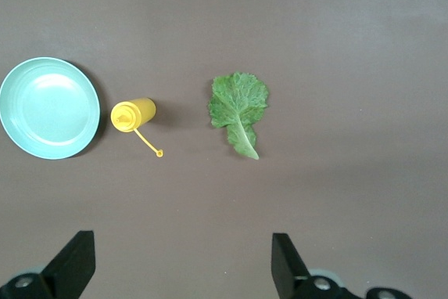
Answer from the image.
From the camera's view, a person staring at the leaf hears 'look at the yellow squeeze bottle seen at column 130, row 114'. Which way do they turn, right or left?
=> Left.
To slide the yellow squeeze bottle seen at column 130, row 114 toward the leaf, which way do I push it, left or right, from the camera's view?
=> Right.
